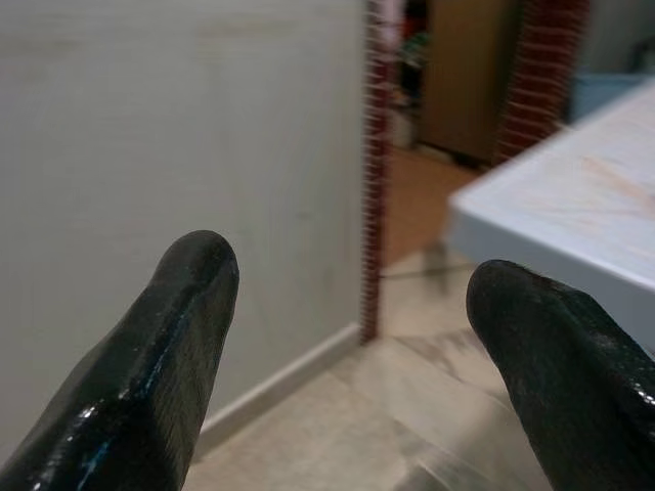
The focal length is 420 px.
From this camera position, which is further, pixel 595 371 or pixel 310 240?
pixel 310 240

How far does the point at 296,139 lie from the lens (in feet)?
2.61

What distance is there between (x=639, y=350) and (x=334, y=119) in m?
0.82

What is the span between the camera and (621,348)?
65 millimetres

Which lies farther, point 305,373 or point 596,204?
point 305,373

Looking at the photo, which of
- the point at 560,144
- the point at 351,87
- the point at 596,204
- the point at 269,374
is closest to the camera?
the point at 596,204

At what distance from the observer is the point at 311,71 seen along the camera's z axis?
785 mm

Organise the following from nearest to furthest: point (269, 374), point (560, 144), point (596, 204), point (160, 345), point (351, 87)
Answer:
point (160, 345) → point (596, 204) → point (560, 144) → point (351, 87) → point (269, 374)

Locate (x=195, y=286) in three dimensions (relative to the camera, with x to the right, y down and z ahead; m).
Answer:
(-0.024, 0.007, 0.076)

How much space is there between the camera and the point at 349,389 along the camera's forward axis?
1067 mm

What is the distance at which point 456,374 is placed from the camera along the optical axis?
1.09m

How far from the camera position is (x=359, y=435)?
3.152ft

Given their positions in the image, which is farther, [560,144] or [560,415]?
[560,144]

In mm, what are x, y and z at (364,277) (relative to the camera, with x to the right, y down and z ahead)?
(86, 79, 1054)

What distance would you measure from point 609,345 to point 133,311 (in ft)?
0.25

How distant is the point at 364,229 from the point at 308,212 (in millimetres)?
171

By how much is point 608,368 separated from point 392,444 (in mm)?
981

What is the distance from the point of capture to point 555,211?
33.2 cm

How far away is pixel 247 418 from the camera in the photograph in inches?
37.87

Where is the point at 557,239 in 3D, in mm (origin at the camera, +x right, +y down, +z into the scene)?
(163, -5, 297)

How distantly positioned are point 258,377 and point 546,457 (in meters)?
0.94

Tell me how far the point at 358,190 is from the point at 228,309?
0.85m

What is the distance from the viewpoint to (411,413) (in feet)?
3.28
